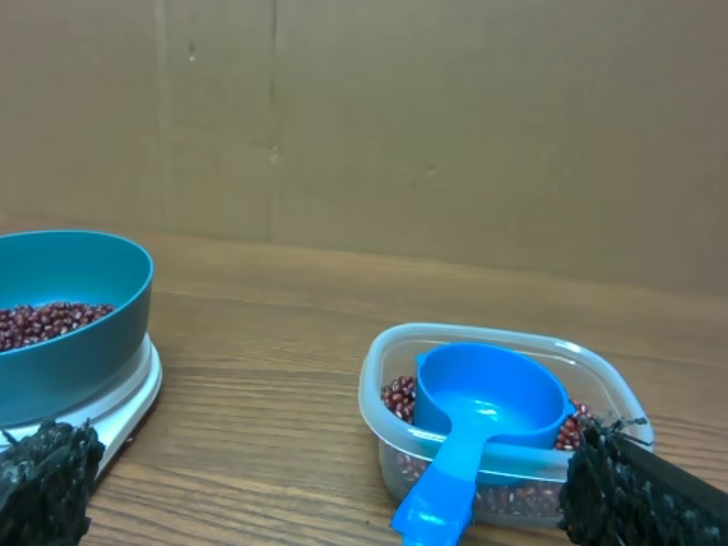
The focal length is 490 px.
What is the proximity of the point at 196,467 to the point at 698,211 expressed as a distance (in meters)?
0.58

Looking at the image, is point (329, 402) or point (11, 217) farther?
point (11, 217)

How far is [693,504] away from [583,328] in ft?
1.55

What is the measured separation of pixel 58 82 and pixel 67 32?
6.1cm

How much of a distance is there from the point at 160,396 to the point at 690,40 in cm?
59.8

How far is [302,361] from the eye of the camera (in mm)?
415

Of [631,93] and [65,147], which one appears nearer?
[631,93]

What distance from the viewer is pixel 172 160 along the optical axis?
60.6 centimetres

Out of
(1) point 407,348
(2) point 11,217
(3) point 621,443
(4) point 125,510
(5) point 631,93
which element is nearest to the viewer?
(3) point 621,443

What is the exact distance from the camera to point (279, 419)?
351 mm

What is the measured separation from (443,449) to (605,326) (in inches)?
13.52

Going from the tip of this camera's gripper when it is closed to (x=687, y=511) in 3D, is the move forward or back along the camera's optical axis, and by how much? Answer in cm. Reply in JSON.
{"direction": "back", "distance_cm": 2.7}

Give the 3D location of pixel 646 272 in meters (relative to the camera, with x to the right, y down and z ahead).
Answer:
(0.339, -0.001, 0.607)

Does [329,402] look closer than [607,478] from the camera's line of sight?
No

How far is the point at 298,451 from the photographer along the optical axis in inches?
12.86

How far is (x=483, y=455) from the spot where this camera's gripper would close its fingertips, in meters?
0.17

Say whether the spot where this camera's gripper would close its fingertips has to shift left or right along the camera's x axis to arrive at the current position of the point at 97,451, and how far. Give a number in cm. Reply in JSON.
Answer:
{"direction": "left", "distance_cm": 4.7}

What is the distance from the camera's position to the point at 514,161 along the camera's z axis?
56.9cm

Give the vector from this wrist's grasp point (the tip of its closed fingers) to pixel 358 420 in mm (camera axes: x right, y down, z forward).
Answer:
(1, 73, 262)

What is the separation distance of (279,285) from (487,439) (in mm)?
334

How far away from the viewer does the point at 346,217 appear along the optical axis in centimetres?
61.5

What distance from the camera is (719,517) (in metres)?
0.06

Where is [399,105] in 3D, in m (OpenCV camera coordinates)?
(0.040, -0.189, 0.557)

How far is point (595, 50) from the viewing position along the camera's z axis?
517mm

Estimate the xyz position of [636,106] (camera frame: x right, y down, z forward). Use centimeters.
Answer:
(28.9, -17.7, 53.5)

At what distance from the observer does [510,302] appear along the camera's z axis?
54.0 centimetres

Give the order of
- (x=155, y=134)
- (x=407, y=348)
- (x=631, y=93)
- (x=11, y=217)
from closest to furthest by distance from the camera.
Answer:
(x=407, y=348)
(x=631, y=93)
(x=155, y=134)
(x=11, y=217)
